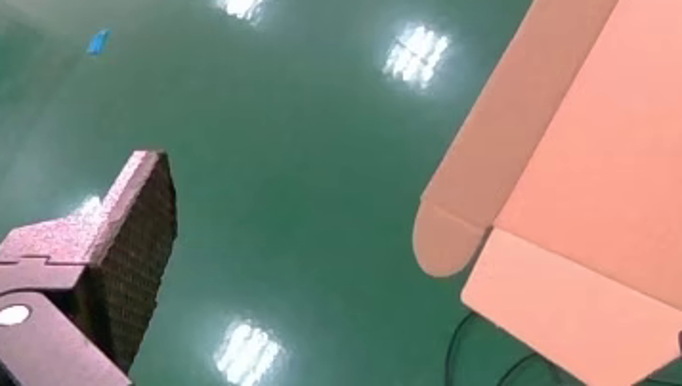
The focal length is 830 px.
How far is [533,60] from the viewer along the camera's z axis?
519mm

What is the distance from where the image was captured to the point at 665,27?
0.45 m

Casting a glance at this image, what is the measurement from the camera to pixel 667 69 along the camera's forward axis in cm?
43.0

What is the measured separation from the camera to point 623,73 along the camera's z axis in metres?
0.46
